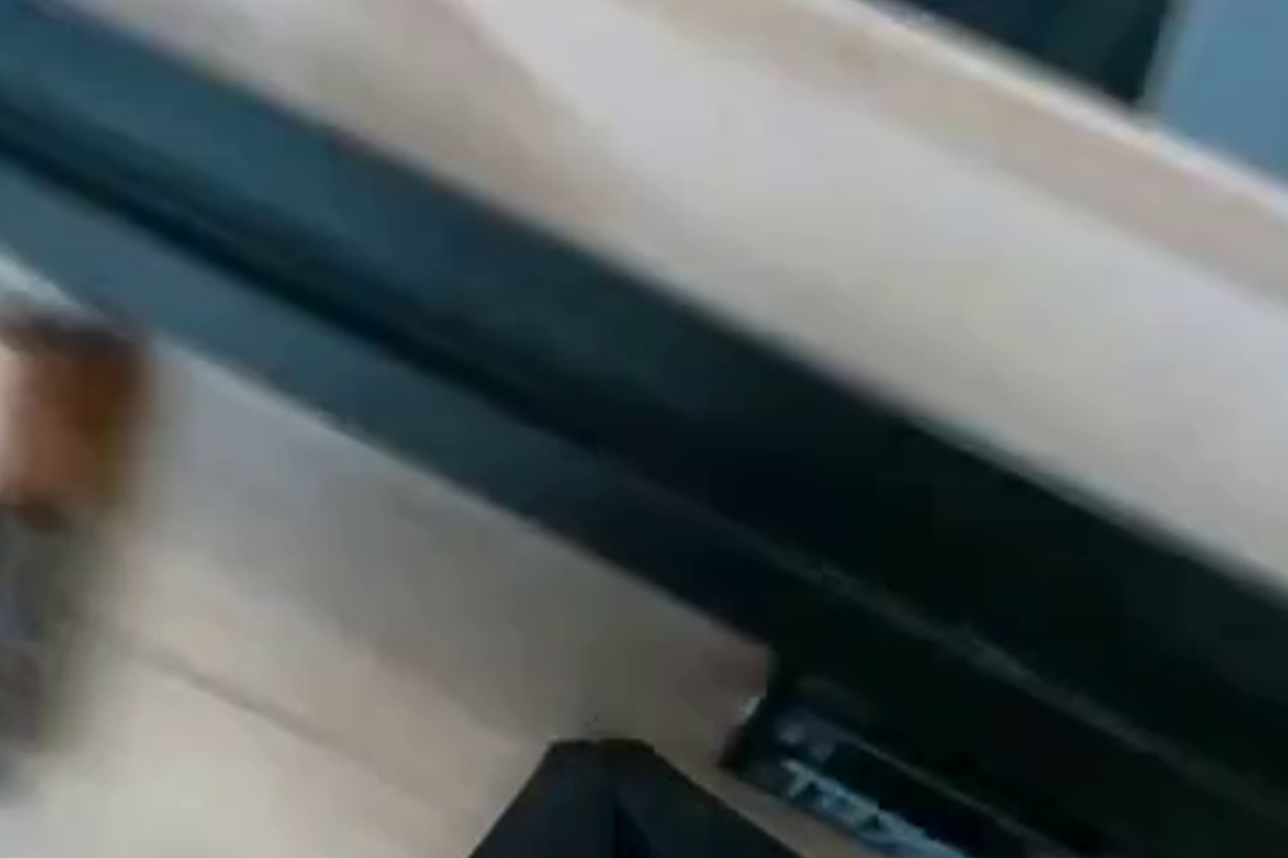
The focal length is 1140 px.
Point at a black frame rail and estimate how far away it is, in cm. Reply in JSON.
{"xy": [1083, 670], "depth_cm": 8.9}
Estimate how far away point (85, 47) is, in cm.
9.8
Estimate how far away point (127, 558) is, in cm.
11.8
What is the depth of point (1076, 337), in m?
0.09
